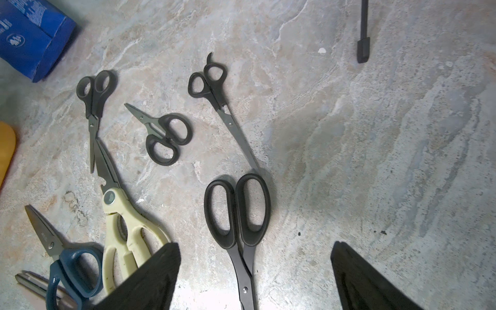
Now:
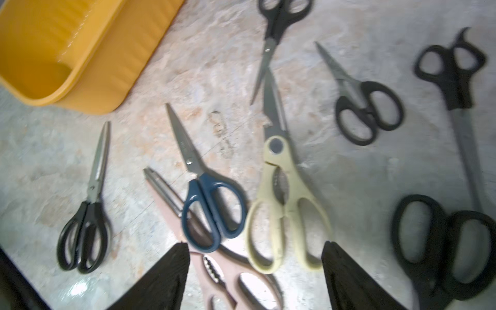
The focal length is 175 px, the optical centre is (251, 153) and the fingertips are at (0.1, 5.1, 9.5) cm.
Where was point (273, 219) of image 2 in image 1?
[120, 258]
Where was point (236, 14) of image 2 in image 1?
[68, 108]
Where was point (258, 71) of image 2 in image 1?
[89, 144]
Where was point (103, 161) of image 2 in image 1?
out of view
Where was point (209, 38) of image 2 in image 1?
[51, 136]
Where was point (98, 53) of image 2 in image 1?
out of view
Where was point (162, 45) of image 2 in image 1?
[16, 158]
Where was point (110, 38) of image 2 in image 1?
out of view
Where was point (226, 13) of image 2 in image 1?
[60, 110]
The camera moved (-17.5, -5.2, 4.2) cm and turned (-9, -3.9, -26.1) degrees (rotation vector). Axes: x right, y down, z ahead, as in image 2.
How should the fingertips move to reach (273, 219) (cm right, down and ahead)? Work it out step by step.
Match in image 1: (120, 258)
Lens distortion: small
Without the rotation = (120, 258) rotated by (9, 3.9, 26.1) degrees = (120, 163)
Shift in x = 120 - 273 = -153 px
Pixels from centre = 120 - 251 = -131 px
Depth = (focal length · move right - pixels from centre · move ahead) / shift = (175 · (-17.5) - (-131) · 4.2) / (-153) = (-3062.5 - (-550.2)) / (-153) = -2512.3 / (-153) = 16.4 cm
Right of the camera ≈ 2.1 cm
Down from the camera ≈ 5.8 cm
Offset = (right, down, depth) - fingertips = (2.1, 5.8, 16.4) - (0.1, 5.1, 9.5) = (2.0, 0.7, 6.9) cm
Between the fingers? no
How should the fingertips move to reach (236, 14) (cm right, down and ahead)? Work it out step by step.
Match in image 1: (68, 108)
Lens distortion: small
Without the rotation = (68, 108) rotated by (9, 3.9, 26.1) degrees = (121, 5)
Shift in x = 121 - 236 = -115 px
Pixels from centre = 121 - 251 = -130 px
Depth = (focal length · move right - pixels from centre · move ahead) / shift = (175 · (-17.5) - (-130) · 4.2) / (-115) = (-3062.5 - (-546)) / (-115) = -2516.5 / (-115) = 21.9 cm
Right of the camera ≈ -1.9 cm
Down from the camera ≈ -16.2 cm
Offset = (right, down, depth) - fingertips = (-1.9, -16.2, 21.9) - (0.1, 5.1, 9.5) = (-2.0, -21.3, 12.4) cm
Between the fingers? no
